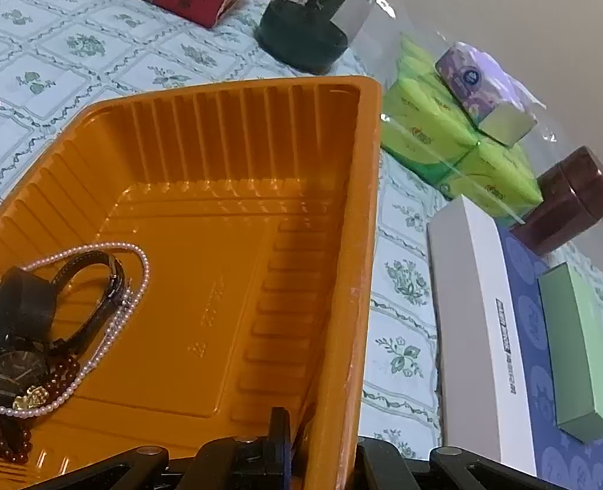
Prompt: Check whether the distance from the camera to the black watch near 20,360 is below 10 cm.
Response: no

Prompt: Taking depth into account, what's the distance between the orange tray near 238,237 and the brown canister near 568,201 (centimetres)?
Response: about 52.5 cm

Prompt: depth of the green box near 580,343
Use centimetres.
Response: about 36.8 cm

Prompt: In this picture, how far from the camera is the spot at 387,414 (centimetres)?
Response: about 30.8 cm

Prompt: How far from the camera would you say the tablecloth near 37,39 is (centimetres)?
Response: about 34.4 cm

